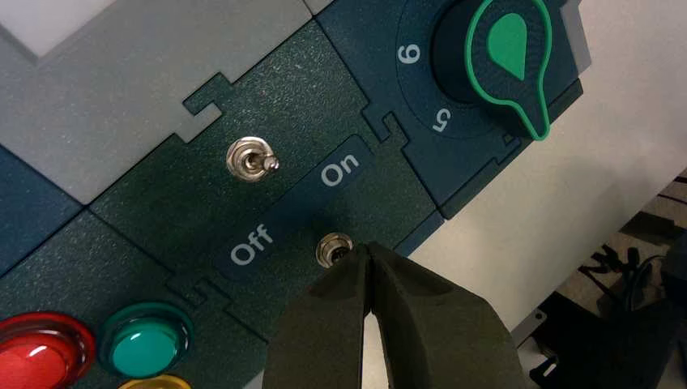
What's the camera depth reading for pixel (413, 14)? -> ~13.9 cm
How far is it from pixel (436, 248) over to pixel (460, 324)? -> ~22.7 cm
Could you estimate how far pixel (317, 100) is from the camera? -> ~13.6 cm
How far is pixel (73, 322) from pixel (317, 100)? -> ~11.7 cm
